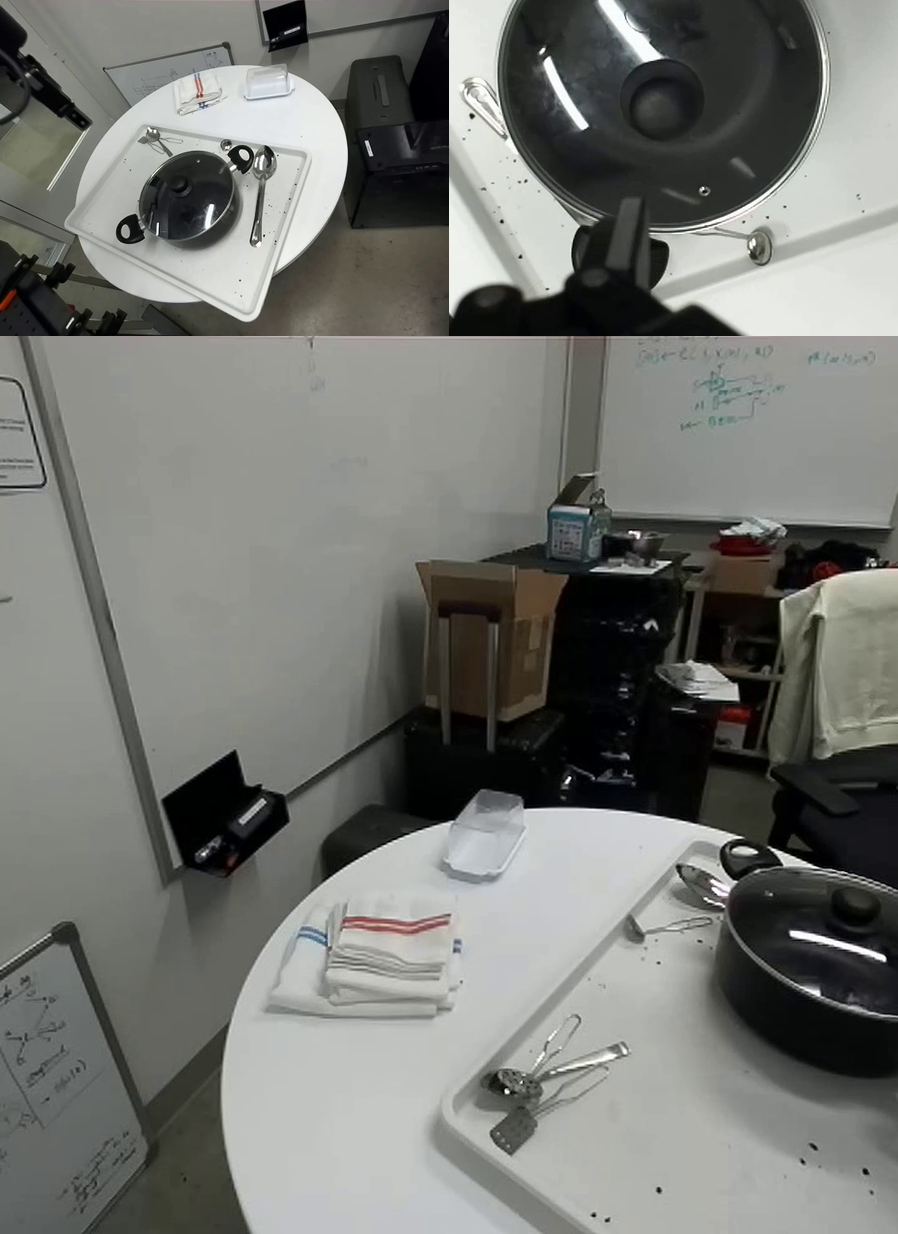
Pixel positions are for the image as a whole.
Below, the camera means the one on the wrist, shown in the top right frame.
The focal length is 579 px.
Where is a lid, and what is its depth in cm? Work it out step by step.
Position in the image: (743, 66)
Edges: (502, 37), (822, 104)
Size in the image = √((822 − 502)² + (104 − 37)²) = 327 px
True size ≈ 26.4 cm
Distance from the camera = focal length × true size ÷ size in the image = 579 × 26.4 ÷ 327 = 46.7 cm
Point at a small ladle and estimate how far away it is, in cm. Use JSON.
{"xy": [759, 246], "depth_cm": 62.5}
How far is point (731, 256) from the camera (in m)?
0.63
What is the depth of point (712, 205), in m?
0.48
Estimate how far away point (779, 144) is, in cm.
48.1
